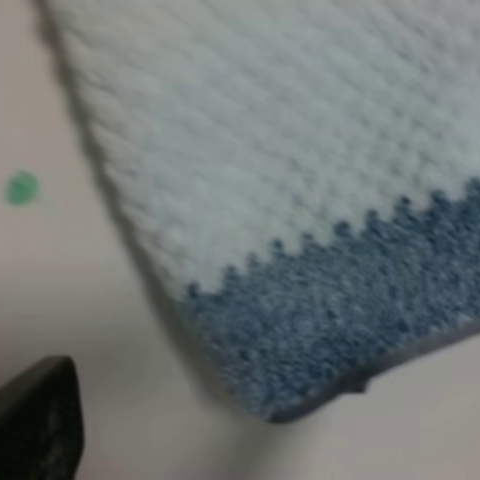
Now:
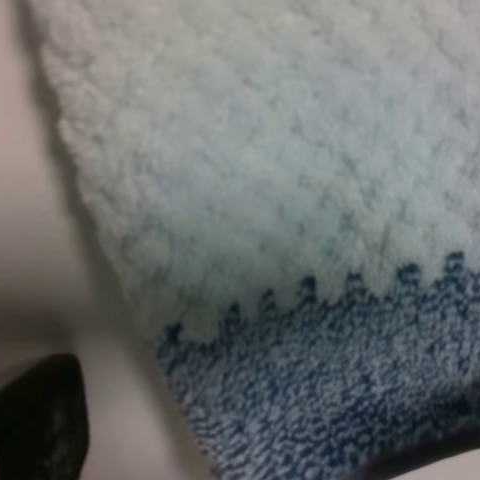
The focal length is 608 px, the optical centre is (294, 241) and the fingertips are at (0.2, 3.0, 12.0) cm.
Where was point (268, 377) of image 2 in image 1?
[261, 319]
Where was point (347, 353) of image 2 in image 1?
[313, 293]
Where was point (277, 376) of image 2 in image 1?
[267, 317]
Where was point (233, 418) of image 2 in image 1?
[240, 349]
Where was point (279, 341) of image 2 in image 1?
[265, 290]
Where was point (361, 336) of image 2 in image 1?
[320, 278]
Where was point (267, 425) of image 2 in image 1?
[265, 354]
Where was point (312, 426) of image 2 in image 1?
[296, 352]
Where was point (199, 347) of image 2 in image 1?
[211, 298]
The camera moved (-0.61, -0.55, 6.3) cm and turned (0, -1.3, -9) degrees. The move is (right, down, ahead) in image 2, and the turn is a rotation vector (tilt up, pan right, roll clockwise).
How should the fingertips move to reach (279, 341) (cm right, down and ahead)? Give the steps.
In image 1: (265, 290)
Lens distortion: small
With the camera's turn undone = (265, 290) rotated by (0, 1.3, 9) degrees = (271, 286)
Parallax in y = 286 - 341 = -55 px
Pixels from centre = 286 - 241 = 45 px
Depth = (focal length · move down - pixels from centre · move ahead) / parallax = (608 · (-0.55) - 45 · 6.3) / (-55) = (-334.4 - 283.5) / (-55) = -617.9 / (-55) = 11.2 cm
Right of the camera = (x - centre x) · depth / focal length = (279 - 294) · 11.2 / 608 = -0.3 cm
Down from the camera = (y - centre y) · depth / focal length = (341 - 241) · 11.2 / 608 = 1.8 cm
Offset = (right, down, depth) - fingertips = (-0.3, 1.8, 11.2) - (0.2, 3.0, 12.0) = (-0.5, -1.2, -0.8) cm
Would closing now pinch that exact spot? maybe
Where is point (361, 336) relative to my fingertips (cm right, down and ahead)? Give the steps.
In image 1: (320, 278)
Lens distortion: small
With the camera's turn undone = (320, 278) rotated by (0, 1.3, 9) degrees = (328, 283)
Parallax in y = 283 - 336 = -53 px
Pixels from centre = 283 - 241 = 42 px
Depth = (focal length · move down - pixels from centre · move ahead) / parallax = (608 · (-0.55) - 42 · 6.3) / (-53) = (-334.4 - 264.6) / (-53) = -599 / (-53) = 11.3 cm
Right of the camera = (x - centre x) · depth / focal length = (361 - 294) · 11.3 / 608 = 1.2 cm
Down from the camera = (y - centre y) · depth / focal length = (336 - 241) · 11.3 / 608 = 1.8 cm
Offset = (right, down, depth) - fingertips = (1.2, 1.8, 11.3) - (0.2, 3.0, 12.0) = (1.0, -1.2, -0.7) cm
Would closing now pinch that exact spot? maybe
